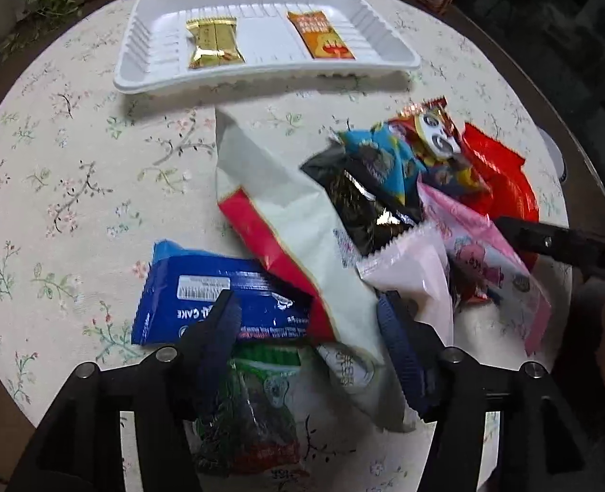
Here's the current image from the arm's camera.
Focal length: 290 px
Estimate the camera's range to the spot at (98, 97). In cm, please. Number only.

19.1

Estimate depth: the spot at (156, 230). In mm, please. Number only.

164

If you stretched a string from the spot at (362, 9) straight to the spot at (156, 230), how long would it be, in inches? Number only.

13.3

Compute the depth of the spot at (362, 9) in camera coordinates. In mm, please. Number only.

268

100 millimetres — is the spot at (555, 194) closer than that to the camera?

No

